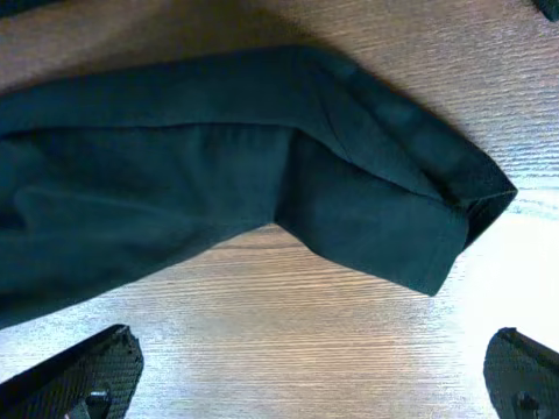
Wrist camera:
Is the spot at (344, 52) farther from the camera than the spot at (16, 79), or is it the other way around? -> the spot at (16, 79)
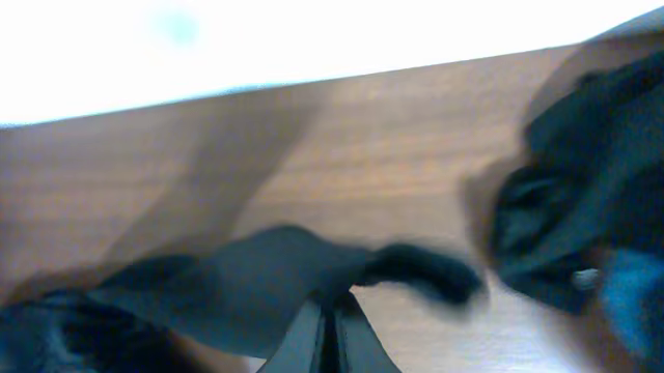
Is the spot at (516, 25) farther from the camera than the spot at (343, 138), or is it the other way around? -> the spot at (343, 138)
